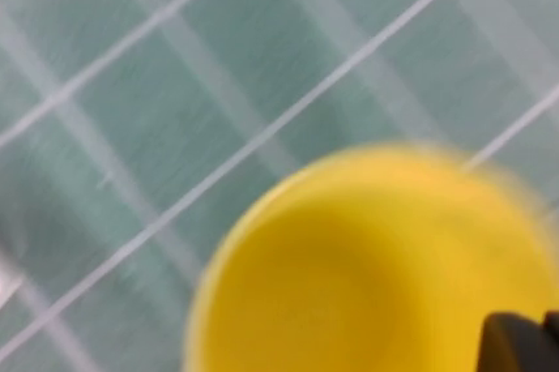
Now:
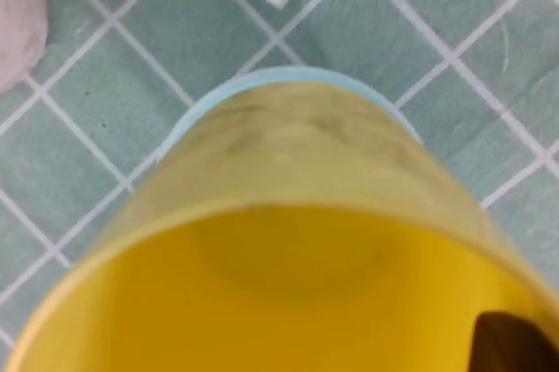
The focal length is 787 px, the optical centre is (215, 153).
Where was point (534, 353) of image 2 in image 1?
on the gripper
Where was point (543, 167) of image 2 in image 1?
out of view
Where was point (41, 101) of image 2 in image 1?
out of view
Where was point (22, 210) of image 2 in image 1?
out of view
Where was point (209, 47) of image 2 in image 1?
out of view
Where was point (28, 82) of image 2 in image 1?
out of view
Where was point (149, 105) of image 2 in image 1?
out of view
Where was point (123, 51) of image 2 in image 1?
out of view
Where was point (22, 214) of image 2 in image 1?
out of view
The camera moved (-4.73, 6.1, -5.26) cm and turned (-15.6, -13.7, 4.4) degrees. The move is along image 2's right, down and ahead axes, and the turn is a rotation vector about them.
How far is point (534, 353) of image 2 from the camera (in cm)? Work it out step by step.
Match in image 1: it moves with the camera, so can't triangulate
Estimated depth ≈ 9.8 cm
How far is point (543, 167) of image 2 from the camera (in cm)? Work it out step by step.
Match in image 1: out of view, so can't triangulate
Estimated depth ≈ 32.3 cm
